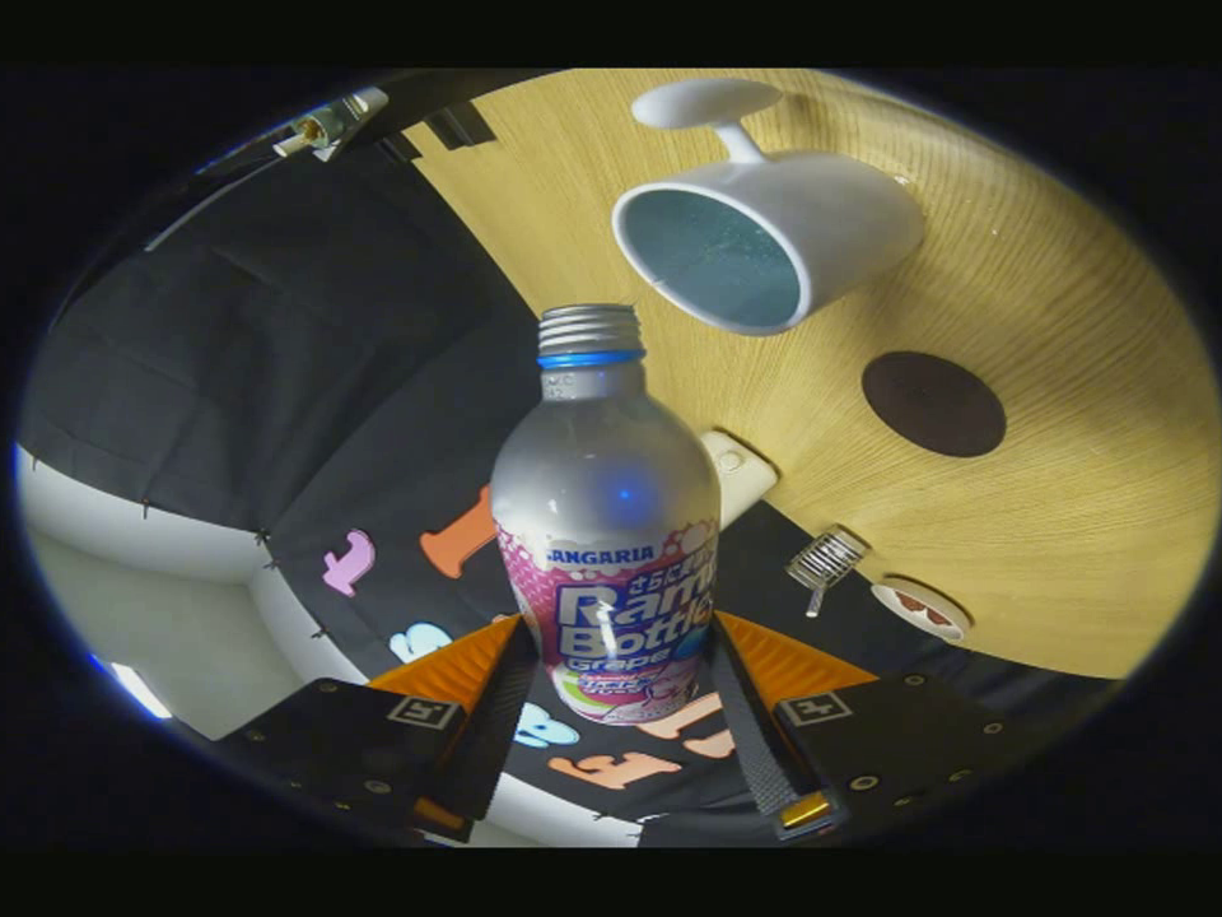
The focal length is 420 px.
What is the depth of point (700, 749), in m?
0.581
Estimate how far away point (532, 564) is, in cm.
9.9
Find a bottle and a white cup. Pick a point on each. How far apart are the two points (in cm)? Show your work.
Bottle: pixel (605, 488), depth ≈ 8.9 cm
White cup: pixel (815, 220), depth ≈ 7.0 cm
Difference across the image ≈ 8.6 cm
Depth difference = 8.9 − 7.0 = 1.9 cm
Straight-line distance = √(difference across the image² + depth difference²) = √(8.6² + 1.9²) = 8.8 cm
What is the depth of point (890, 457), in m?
0.211
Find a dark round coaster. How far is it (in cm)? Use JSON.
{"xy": [933, 403], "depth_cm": 14.6}
